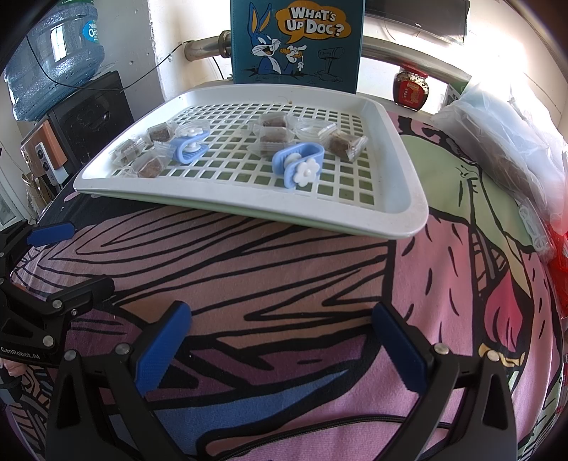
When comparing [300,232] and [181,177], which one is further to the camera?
[181,177]

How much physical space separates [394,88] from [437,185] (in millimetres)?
325

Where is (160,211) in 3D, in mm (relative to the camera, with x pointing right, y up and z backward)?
(-100, 23, -159)

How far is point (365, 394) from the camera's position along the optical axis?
0.08m

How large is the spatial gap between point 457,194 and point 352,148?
0.13m

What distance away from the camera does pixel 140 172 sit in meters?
0.15

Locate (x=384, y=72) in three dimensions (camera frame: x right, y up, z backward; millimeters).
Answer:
(596, 960, -870)

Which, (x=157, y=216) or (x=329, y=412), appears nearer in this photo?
(x=329, y=412)

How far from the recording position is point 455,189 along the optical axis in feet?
0.58

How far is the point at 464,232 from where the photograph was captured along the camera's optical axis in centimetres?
14.3

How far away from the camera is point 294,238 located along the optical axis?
0.14 metres

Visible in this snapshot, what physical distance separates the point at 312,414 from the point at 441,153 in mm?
324

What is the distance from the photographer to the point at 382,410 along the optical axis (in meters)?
0.08

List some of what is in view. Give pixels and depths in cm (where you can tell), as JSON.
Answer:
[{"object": "white slotted tray", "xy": [398, 170], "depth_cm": 13.7}, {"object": "red-labelled jar", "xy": [410, 87], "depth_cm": 31.0}, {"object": "clear round lid", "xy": [311, 129]}, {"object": "patterned cloth", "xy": [284, 270], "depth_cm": 12.8}, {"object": "cartoon rabbit box", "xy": [296, 39]}]

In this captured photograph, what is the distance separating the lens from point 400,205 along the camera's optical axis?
0.12 m

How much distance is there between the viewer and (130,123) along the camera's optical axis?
0.38 m

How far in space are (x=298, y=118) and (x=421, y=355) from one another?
0.762 ft

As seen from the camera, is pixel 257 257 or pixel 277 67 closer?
pixel 257 257
